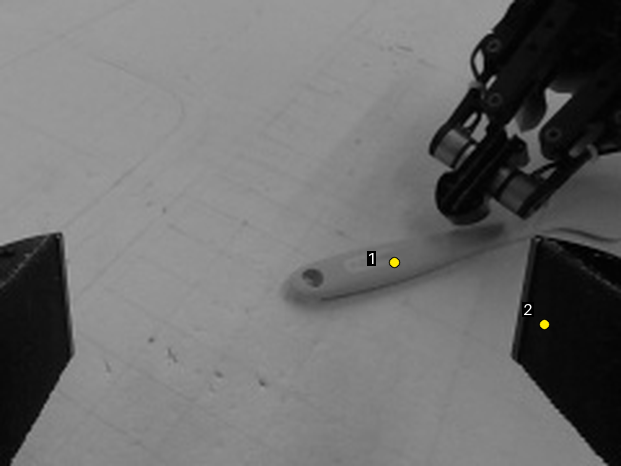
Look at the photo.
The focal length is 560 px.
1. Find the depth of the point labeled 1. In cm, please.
22.6 cm.
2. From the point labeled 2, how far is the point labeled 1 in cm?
12.8 cm.
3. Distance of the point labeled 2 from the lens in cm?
9.8 cm.
